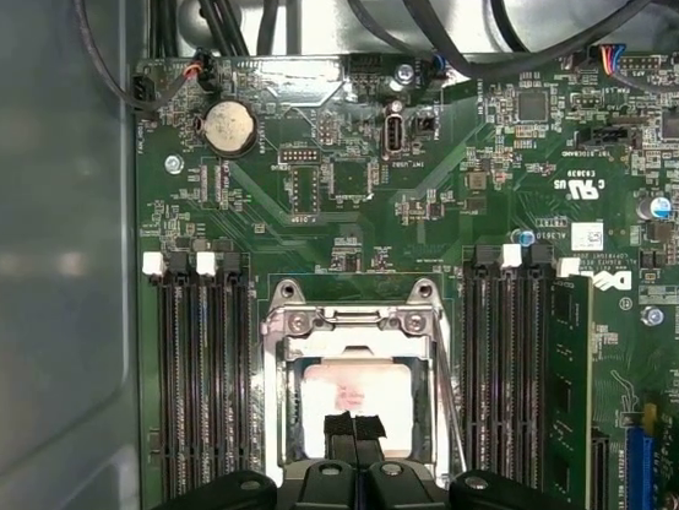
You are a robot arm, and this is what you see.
> The spot at (653, 12) is how far from the camera?
Approximately 21.0 cm.
> The shiny silver square cpu at (345, 389) is how far from the camera?
Approximately 19.4 cm.
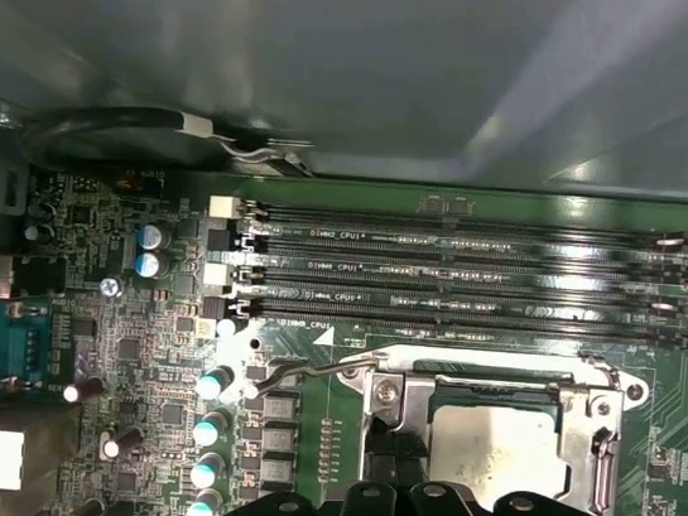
> The spot at (17, 106) is how far from the camera?
Approximately 11.6 cm.
> The spot at (537, 64) is how far from the camera?
Approximately 7.7 cm.
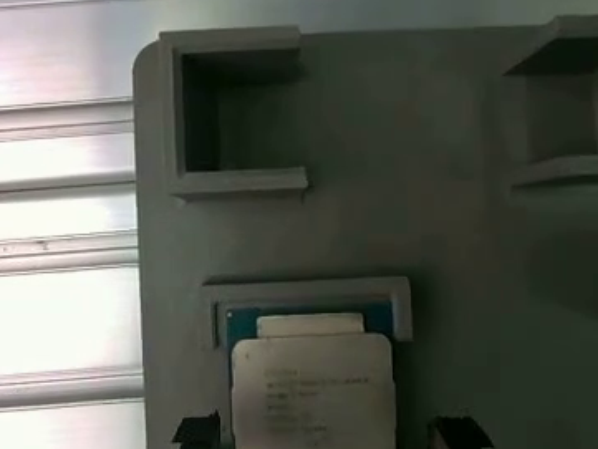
> The cpu at (308, 398) is how far from the camera?
Approximately 17.6 cm.
> The spot at (161, 279) is how far from the camera?
Approximately 18.9 cm.
